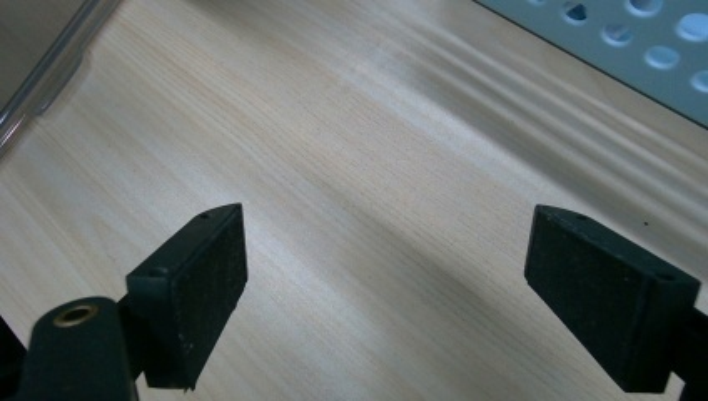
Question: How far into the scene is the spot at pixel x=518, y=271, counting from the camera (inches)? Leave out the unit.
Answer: 5.3

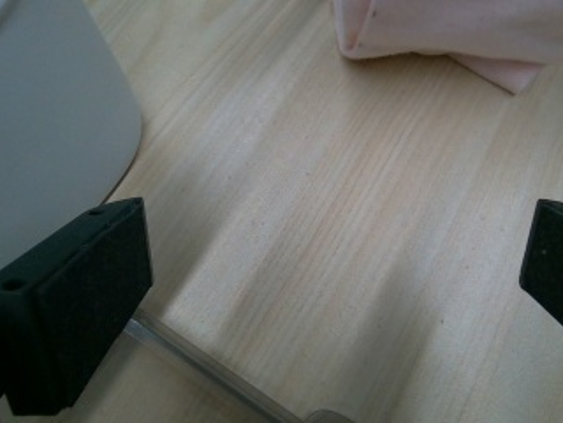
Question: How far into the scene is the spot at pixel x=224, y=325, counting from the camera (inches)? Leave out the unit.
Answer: 5.1

